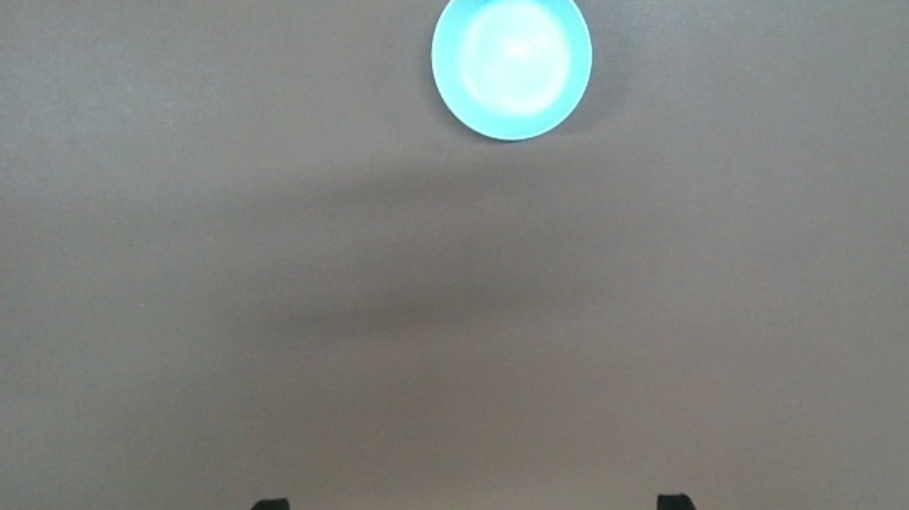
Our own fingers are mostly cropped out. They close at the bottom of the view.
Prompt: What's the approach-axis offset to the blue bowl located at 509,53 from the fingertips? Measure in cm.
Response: About 35.6 centimeters

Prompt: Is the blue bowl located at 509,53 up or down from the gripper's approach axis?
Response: Up

